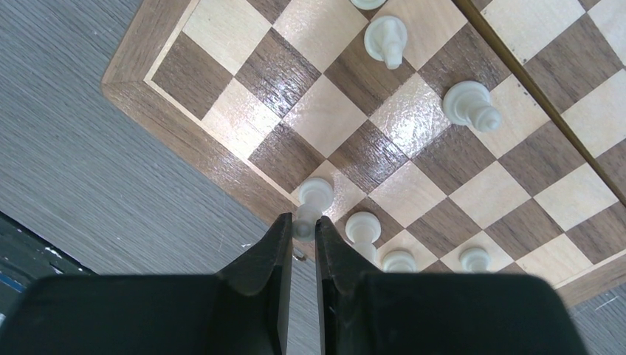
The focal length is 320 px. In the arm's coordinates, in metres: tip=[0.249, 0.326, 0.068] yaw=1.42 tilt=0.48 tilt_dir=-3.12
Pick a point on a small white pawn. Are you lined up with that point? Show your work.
Small white pawn: pixel (313, 198)
Spot straight below the gripper: (306, 201)
Error right in the picture ≈ 0.004 m
Error up in the picture ≈ 0.003 m
Picture right, in the arm's axes = (cos(yaw), sin(yaw)) = (cos(1.42), sin(1.42)) = (0.150, 0.989)
Picture up, in the arm's axes = (-sin(yaw), cos(yaw)) = (-0.989, 0.150)
Move = error right × picture right + error up × picture up = 0.004 × (0.150, 0.989) + 0.003 × (-0.989, 0.150) = (-0.002, 0.004) m
New position = tip + move = (0.249, 0.326) + (-0.002, 0.004) = (0.247, 0.330) m
Distance to move = √((-0.002)² + 0.004²) = 0.004 m
Lined up (within 0.02 m)? 0.004 < 0.02, so yes
